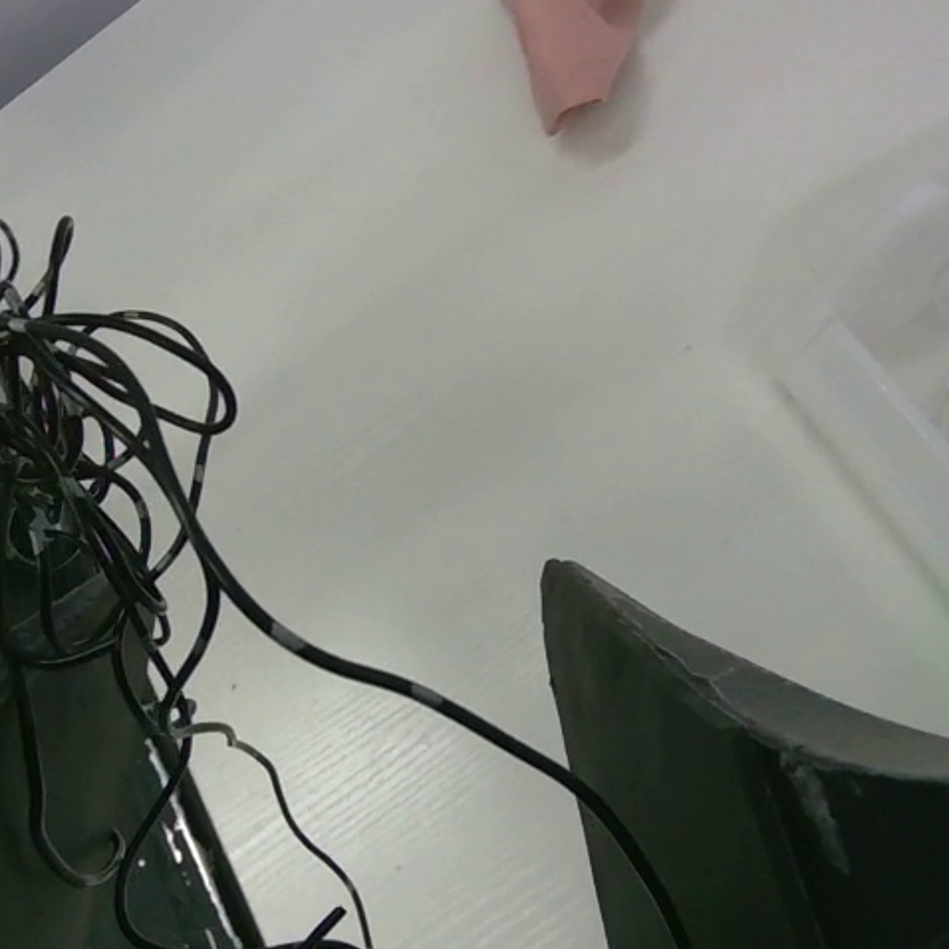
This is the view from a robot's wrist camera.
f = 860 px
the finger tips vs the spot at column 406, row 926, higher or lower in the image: higher
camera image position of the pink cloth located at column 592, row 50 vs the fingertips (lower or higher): higher
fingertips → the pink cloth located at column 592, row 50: 32.3cm
